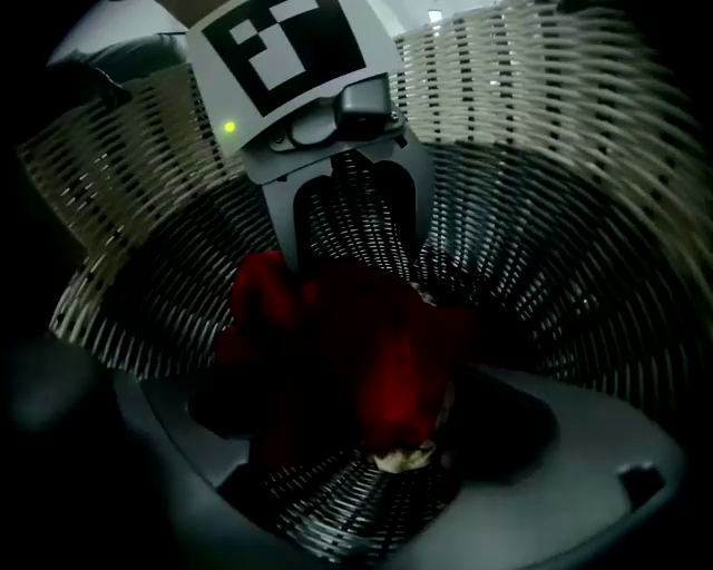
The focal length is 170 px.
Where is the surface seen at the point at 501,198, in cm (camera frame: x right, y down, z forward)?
(12.8, -7.6, 11.9)

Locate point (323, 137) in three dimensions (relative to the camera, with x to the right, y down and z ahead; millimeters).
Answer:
(-27, -99, 94)

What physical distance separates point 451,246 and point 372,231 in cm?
12.4

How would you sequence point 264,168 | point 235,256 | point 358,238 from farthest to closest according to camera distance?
1. point 358,238
2. point 235,256
3. point 264,168

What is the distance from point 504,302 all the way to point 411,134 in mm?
207

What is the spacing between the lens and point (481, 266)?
7.19 inches

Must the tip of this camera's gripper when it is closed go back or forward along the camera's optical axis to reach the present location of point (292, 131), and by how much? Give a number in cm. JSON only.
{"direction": "back", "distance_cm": 2.0}

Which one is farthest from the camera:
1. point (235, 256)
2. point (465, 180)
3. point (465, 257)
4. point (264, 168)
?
point (465, 257)

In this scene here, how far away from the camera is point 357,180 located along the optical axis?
0.693 ft

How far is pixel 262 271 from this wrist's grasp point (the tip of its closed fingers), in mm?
112

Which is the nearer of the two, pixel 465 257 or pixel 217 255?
pixel 217 255

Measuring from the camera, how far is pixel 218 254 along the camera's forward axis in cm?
15.2

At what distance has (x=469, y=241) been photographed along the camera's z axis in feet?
0.59

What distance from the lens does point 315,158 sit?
0.10 m

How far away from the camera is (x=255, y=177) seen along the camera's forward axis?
0.327ft

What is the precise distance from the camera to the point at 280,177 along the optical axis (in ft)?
0.34

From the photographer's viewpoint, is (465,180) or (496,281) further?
(496,281)

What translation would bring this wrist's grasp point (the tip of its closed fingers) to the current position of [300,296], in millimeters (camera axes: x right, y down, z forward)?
(-51, -39, 44)

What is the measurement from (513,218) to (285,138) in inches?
7.82

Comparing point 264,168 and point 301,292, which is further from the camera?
point 301,292

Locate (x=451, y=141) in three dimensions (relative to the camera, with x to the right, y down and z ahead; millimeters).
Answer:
(87, -136, 124)

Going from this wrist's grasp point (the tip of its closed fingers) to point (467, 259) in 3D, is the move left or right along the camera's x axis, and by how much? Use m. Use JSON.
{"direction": "right", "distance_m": 0.143}

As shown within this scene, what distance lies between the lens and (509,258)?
142mm

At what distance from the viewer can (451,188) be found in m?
0.16

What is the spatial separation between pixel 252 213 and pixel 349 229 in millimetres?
149

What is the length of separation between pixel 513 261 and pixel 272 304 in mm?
241

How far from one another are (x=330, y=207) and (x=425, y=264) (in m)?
0.18
